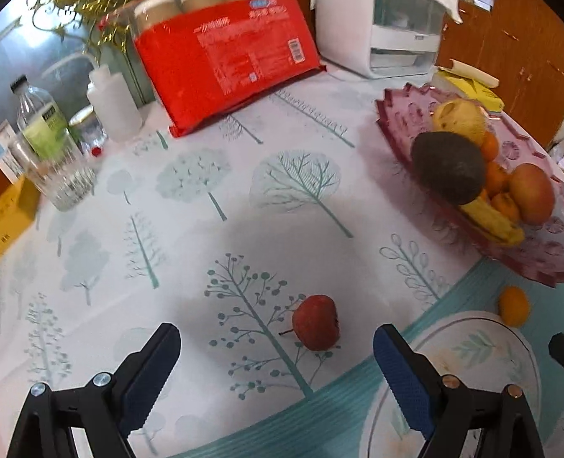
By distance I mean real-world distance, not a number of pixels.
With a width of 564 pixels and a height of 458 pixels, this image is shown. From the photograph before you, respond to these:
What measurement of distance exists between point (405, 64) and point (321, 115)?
0.978 feet

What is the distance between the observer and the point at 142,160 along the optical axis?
0.972 ft

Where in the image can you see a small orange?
(513,306)

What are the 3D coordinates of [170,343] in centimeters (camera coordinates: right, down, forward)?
(-4.8, 4.9, 9.6)

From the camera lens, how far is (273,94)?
0.367 m

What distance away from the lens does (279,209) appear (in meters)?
0.235

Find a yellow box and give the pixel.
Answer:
(3, 225)

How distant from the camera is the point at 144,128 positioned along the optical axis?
0.347 metres

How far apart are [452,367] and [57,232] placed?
450 mm

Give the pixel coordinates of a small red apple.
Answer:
(315, 321)

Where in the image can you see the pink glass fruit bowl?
(560,266)

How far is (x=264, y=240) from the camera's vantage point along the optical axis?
21.7 cm

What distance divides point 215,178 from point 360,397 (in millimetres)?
241

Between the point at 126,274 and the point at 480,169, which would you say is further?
the point at 126,274

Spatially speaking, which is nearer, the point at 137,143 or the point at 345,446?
the point at 345,446

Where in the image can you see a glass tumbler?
(66,179)

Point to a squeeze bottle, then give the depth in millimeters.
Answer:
[112,99], 279 millimeters

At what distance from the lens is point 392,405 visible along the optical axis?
0.450ft

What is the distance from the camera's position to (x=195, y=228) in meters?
0.228

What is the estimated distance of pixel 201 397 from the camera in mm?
146

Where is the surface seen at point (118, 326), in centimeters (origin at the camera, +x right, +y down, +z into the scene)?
(-14.0, 8.0, 17.5)

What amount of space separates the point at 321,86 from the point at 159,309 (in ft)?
1.307

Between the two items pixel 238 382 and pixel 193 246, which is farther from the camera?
pixel 193 246
